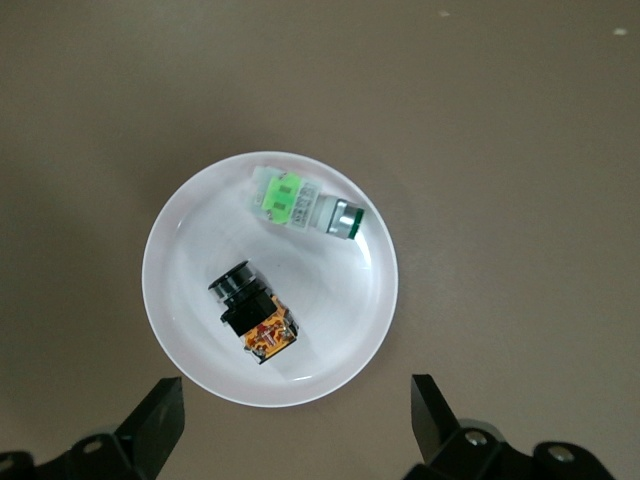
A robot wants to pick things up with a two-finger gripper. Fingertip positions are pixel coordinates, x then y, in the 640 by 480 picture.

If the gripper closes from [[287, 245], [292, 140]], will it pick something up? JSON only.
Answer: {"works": true}

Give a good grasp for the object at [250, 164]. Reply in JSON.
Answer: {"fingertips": [[279, 247], [370, 175]]}

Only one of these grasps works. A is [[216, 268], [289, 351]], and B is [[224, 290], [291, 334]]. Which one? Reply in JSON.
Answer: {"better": "A", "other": "too_narrow"}

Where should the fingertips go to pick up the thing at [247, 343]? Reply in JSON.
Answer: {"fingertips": [[224, 332], [286, 285]]}

